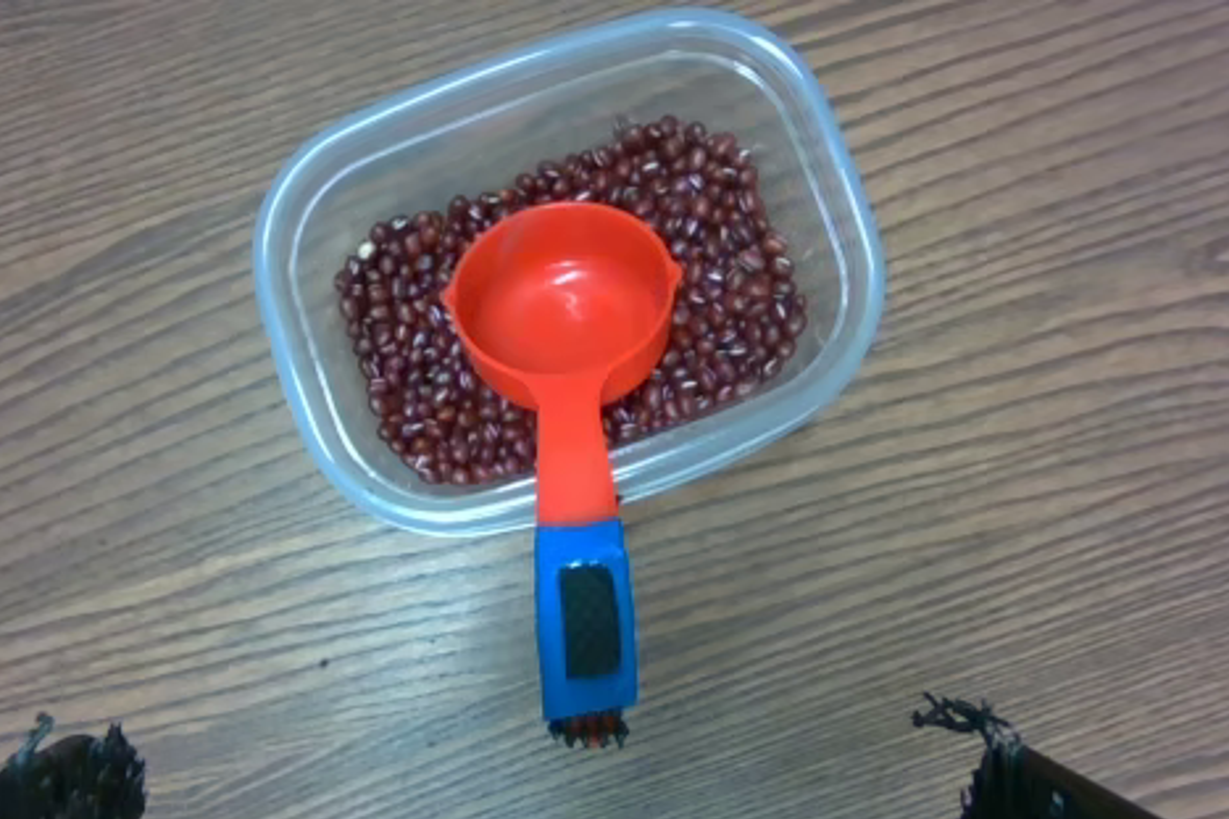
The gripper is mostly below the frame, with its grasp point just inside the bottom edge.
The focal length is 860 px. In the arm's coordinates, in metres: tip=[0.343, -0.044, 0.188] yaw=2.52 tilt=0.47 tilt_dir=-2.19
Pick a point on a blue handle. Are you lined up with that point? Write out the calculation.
Blue handle: at (585, 607)
Where the gripper would land: (561, 638)
Error right in the image ≈ 0.006 m
Error up in the image ≈ 0.007 m
Image right, in the arm's axes = (cos(yaw), sin(yaw)) = (cos(2.52), sin(2.52)) = (-0.813, 0.582)
Image up, in the arm's axes = (-sin(yaw), cos(yaw)) = (-0.582, -0.813)
Move = error right · image right + error up · image up = 0.006 · (-0.813, 0.582) + 0.007 · (-0.582, -0.813) = (-0.009, -0.002) m
Target = tip + move = (0.343, -0.044) + (-0.009, -0.002) = (0.334, -0.046) m
Distance to move = √((-0.009)² + (-0.002)²) = 0.009 m
Lined up (within 0.02 m)? 0.009 < 0.02, so yes
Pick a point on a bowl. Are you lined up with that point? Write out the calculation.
Bowl: at (698, 64)
Where the gripper would land: (561, 638)
Error right in the image ≈ 0.037 m
Error up in the image ≈ 0.152 m
Image right, in the arm's axes = (cos(yaw), sin(yaw)) = (cos(2.52), sin(2.52)) = (-0.813, 0.582)
Image up, in the arm's axes = (-sin(yaw), cos(yaw)) = (-0.582, -0.813)
Move = error right · image right + error up · image up = 0.037 · (-0.813, 0.582) + 0.152 · (-0.582, -0.813) = (-0.119, -0.102) m
Target = tip + move = (0.343, -0.044) + (-0.119, -0.102) = (0.224, -0.146) m
Distance to move = √((-0.119)² + (-0.102)²) = 0.157 m
Lined up (within 0.02 m)? 0.157 ≥ 0.02, so no
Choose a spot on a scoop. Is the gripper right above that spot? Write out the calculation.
Scoop: at (561, 288)
Where the gripper would land: (561, 638)
Error right in the image ≈ 0.000 m
Error up in the image ≈ 0.098 m
Image right, in the arm's axes = (cos(yaw), sin(yaw)) = (cos(2.52), sin(2.52)) = (-0.813, 0.582)
Image up, in the arm's axes = (-sin(yaw), cos(yaw)) = (-0.582, -0.813)
Move = error right · image right + error up · image up = 0.000 · (-0.813, 0.582) + 0.098 · (-0.582, -0.813) = (-0.057, -0.080) m
Target = tip + move = (0.343, -0.044) + (-0.057, -0.080) = (0.286, -0.124) m
Distance to move = √((-0.057)² + (-0.080)²) = 0.098 m
Lined up (within 0.02 m)? 0.098 ≥ 0.02, so no
